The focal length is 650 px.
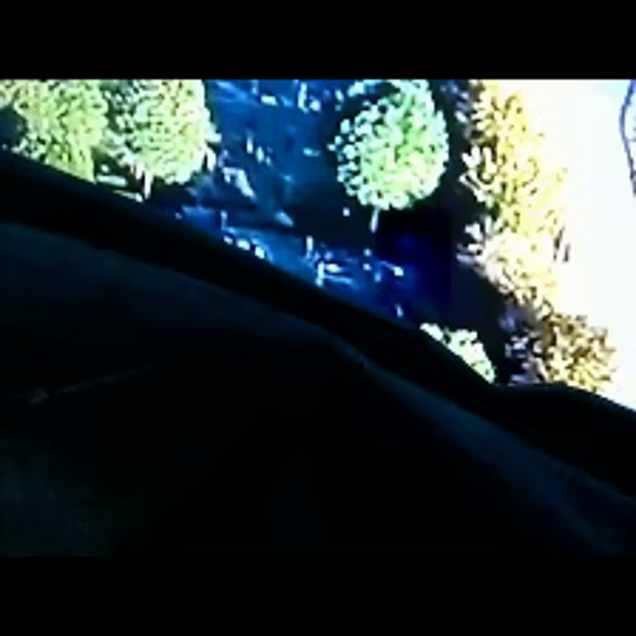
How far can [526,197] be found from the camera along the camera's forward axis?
169 mm

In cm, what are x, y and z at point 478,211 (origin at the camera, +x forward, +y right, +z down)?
(17.1, 5.3, -3.7)

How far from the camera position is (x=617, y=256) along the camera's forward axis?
6.62 inches

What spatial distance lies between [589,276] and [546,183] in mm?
27

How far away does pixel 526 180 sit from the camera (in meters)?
0.17

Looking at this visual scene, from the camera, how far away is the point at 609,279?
0.17 m

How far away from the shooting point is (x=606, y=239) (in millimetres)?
168

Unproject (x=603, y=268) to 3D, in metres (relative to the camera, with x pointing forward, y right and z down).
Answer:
(0.169, 0.084, -0.022)

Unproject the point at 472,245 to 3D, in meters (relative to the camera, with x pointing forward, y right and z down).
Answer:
(0.173, 0.052, -0.028)

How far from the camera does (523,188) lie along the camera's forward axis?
168 millimetres

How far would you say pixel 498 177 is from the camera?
16.9 cm

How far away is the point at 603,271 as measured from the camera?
0.555ft

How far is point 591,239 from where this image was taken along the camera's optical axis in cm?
16.8
